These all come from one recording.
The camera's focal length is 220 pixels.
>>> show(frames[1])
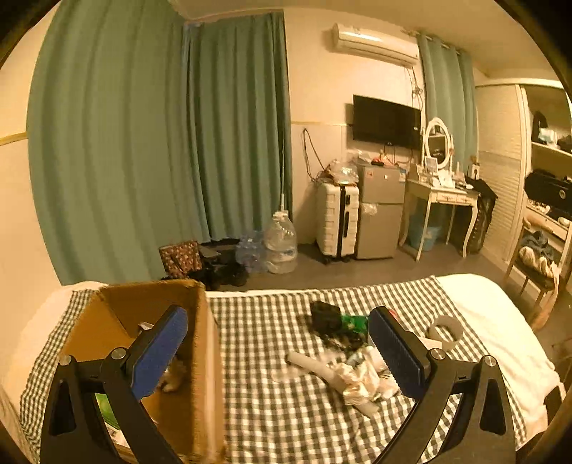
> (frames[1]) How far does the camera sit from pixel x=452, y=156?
5.2ft
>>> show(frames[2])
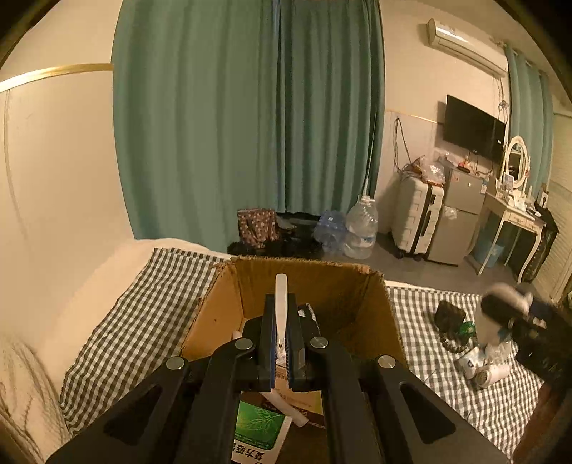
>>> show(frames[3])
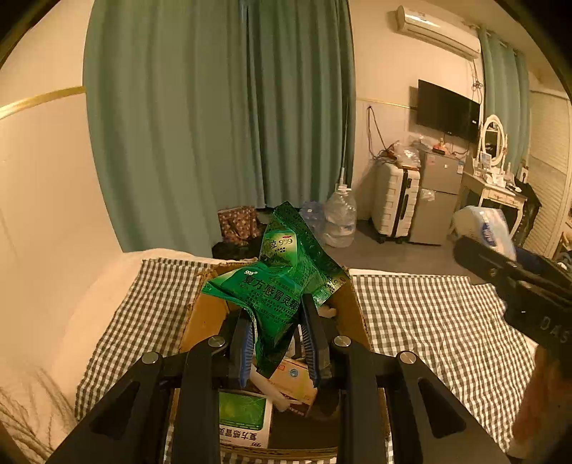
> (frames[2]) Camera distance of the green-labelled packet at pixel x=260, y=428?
0.6ft
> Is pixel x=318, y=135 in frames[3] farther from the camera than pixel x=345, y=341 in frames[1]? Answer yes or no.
Yes
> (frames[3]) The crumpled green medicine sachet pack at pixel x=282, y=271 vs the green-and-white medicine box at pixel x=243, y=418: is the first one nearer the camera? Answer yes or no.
Yes
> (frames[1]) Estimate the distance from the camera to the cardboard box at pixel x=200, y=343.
0.8ft
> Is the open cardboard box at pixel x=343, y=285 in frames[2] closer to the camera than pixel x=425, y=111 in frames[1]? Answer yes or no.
Yes
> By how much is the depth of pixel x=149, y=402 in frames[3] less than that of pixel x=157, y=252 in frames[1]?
4.2ft
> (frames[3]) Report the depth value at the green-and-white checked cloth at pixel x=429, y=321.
1.2ft
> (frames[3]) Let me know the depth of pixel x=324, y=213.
5.3ft
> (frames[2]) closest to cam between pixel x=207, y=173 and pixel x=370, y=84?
Pixel x=207, y=173
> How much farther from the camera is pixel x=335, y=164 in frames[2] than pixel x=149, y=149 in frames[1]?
2.2ft
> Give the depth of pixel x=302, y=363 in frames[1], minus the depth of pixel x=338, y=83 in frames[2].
-3.6ft
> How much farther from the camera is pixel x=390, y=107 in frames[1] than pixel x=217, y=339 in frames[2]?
4.0ft
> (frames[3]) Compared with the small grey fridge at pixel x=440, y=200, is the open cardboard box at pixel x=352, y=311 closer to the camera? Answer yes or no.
Yes
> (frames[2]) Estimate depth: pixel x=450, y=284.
4.2ft
